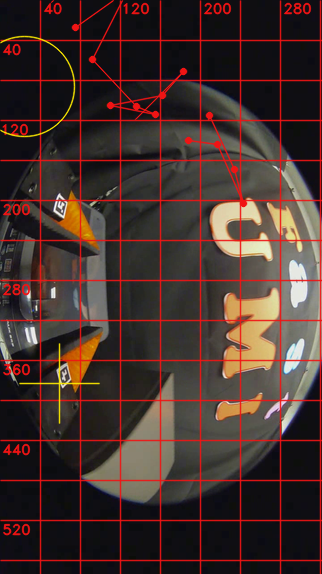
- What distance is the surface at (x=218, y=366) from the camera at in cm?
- ~51.5 cm.
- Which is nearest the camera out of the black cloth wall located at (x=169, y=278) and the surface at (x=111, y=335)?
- The black cloth wall located at (x=169, y=278).
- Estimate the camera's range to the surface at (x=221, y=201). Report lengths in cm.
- ~53.6 cm.
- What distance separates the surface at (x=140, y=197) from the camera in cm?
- ~69.0 cm.
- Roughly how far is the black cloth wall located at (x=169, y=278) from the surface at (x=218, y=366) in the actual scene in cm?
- ~47.2 cm.
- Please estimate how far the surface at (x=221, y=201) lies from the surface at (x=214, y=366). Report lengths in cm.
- ~76.7 cm.
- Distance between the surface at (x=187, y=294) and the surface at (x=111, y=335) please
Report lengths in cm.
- ~52.1 cm.
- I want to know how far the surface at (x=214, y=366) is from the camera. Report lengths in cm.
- ~52.3 cm.
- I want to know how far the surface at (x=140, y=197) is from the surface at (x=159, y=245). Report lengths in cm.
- ~34.2 cm.
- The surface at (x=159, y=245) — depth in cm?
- ~65.6 cm.
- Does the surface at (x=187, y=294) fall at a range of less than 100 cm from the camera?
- Yes.
